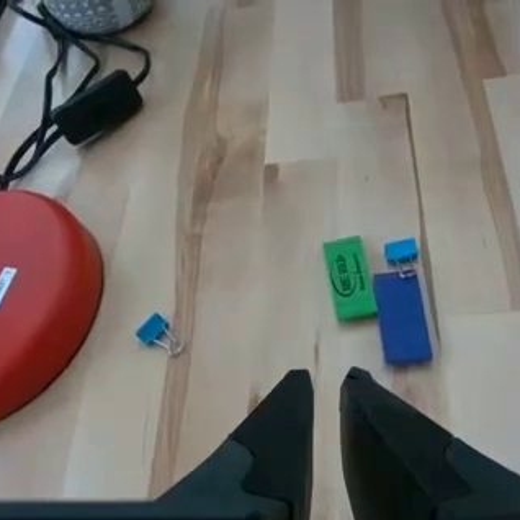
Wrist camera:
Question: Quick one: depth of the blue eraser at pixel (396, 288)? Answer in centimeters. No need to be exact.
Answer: About 25 cm

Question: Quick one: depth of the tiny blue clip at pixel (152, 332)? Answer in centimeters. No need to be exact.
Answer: About 27 cm

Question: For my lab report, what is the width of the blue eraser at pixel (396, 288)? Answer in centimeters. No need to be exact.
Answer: About 2 cm

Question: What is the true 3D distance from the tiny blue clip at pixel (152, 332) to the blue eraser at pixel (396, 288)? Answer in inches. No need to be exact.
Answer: About 5 in

